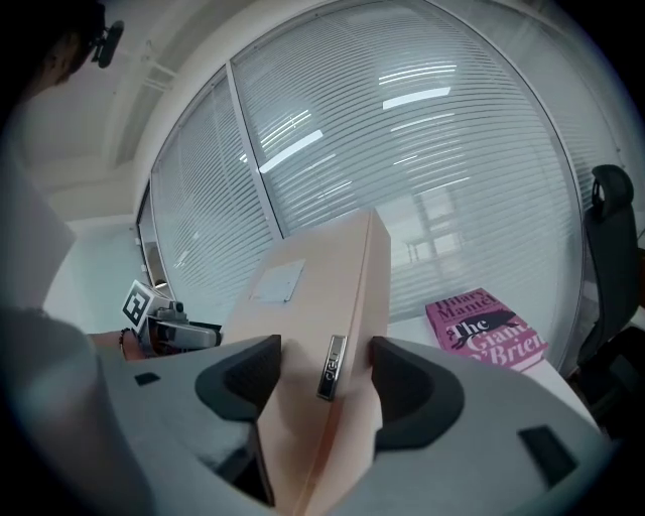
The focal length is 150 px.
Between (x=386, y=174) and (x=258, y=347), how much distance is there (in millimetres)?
427

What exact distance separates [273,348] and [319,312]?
4.0cm

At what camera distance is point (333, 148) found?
37.2 cm

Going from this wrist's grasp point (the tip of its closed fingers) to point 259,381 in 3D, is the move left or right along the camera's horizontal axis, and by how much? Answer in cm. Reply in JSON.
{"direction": "left", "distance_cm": 2.9}

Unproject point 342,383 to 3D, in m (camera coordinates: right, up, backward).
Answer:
(0.010, -0.070, -0.071)

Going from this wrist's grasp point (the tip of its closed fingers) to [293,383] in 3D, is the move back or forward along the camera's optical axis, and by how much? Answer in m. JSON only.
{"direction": "back", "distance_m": 0.023}

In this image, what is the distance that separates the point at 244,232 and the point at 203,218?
297 millimetres

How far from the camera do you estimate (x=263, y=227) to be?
0.49 meters

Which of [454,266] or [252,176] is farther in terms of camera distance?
[252,176]

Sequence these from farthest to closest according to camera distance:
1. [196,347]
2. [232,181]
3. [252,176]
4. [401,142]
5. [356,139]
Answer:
1. [232,181]
2. [252,176]
3. [356,139]
4. [401,142]
5. [196,347]

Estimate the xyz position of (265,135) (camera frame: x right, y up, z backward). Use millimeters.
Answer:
(-202, 433, -425)

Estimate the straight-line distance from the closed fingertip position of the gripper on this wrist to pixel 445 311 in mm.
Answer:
345

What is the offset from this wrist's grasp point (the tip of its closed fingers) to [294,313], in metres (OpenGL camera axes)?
(-0.016, 0.010, -0.008)

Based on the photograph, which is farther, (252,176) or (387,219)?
(252,176)

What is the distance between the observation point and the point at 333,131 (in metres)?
0.36

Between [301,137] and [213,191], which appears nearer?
[301,137]

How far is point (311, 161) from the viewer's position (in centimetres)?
39.9

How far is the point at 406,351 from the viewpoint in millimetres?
66

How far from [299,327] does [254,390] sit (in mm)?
52

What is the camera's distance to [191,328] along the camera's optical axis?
15.8 cm

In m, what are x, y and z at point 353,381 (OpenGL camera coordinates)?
(0.017, -0.070, -0.073)

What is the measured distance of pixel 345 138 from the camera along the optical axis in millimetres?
355

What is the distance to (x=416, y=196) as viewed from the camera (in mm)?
330

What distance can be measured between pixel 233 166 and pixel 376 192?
0.54m

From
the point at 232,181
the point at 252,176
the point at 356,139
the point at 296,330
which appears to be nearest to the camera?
the point at 296,330

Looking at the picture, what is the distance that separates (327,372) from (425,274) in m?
0.39

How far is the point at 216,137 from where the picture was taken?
19.43 inches
